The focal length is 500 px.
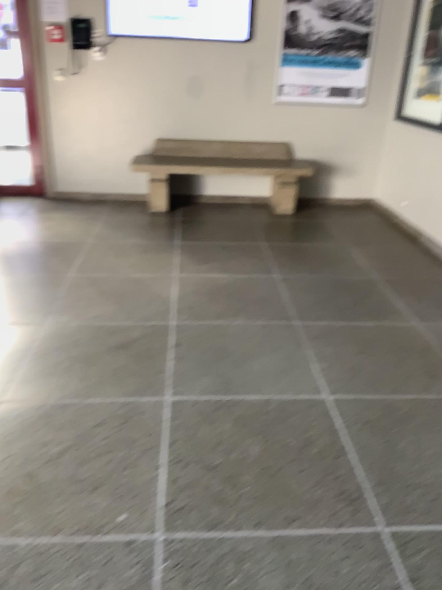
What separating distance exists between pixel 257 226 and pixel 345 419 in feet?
8.81

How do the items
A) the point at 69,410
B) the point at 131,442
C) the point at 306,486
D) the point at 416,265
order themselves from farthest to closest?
the point at 416,265
the point at 69,410
the point at 131,442
the point at 306,486

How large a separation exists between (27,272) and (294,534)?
2.49m

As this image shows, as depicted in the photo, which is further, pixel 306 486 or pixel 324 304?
pixel 324 304

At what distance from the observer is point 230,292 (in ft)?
10.3

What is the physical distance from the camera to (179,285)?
3.19m

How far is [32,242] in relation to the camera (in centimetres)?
385

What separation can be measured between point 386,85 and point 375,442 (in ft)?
12.9

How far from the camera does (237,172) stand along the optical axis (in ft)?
15.0

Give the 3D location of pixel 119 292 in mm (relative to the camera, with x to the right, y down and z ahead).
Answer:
(-626, -4, 3062)

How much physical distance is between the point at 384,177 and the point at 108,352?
3.50 m

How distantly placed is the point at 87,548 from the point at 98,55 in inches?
169

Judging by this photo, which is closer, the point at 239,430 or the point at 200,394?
the point at 239,430

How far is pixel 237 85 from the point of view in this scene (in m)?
4.74

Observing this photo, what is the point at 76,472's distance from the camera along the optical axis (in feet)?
5.69

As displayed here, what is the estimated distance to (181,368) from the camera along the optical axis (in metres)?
2.34

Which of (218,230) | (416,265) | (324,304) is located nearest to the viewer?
(324,304)

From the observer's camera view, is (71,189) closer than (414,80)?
No

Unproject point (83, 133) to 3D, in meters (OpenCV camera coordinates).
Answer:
(-1.34, -1.54, 4.82)

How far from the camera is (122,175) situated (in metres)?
4.89

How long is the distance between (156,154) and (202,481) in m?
3.59

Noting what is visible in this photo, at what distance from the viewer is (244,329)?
2.70 meters

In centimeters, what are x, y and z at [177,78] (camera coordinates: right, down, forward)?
(-42, -201, 468)
